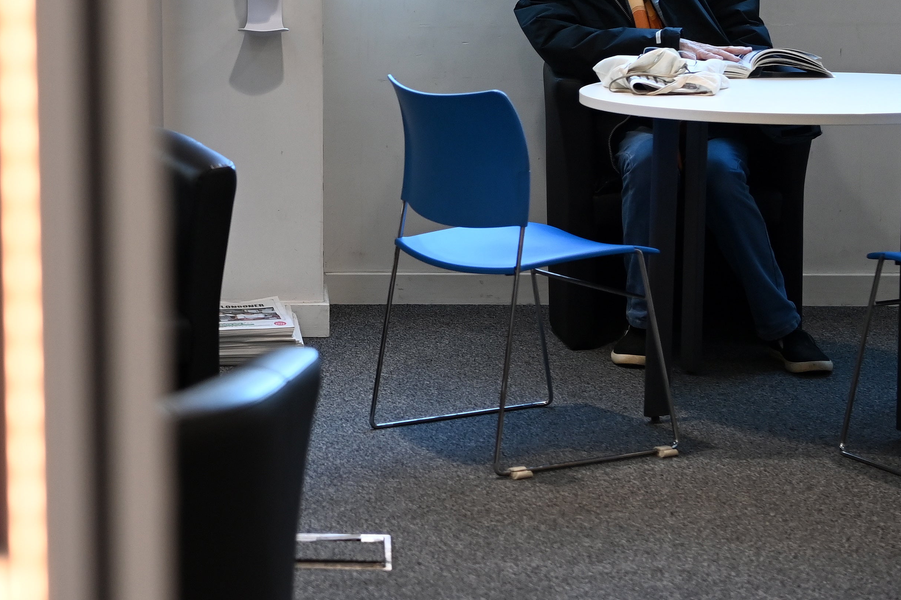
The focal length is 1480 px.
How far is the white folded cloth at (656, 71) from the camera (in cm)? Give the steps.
Edges: (595, 64), (738, 64)
Real size ≈ 37.2 cm
Size in the image = 738 - 595 = 143 px
Distance = focal length · real size / size in the image = 1480 · 37.2 / 143 = 385.0 cm
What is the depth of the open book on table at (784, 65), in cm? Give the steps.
Edges: (723, 73), (831, 72)
Real size ≈ 30.8 cm
Size in the image = √((831 - 723)² + (73 - 72)²) = 108 px
Distance = focal length · real size / size in the image = 1480 · 30.8 / 108 = 422.1 cm
